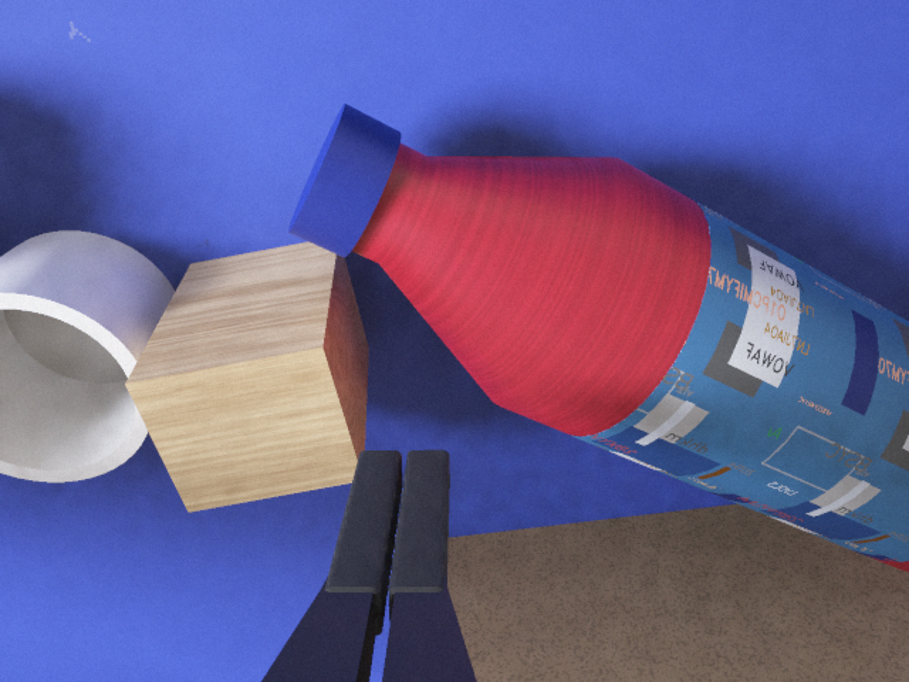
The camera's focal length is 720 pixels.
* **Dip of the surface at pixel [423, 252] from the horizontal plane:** 26°
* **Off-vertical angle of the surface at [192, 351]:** 0°
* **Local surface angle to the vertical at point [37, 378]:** 4°
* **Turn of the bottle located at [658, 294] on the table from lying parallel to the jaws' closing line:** 29°
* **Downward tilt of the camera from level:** 59°
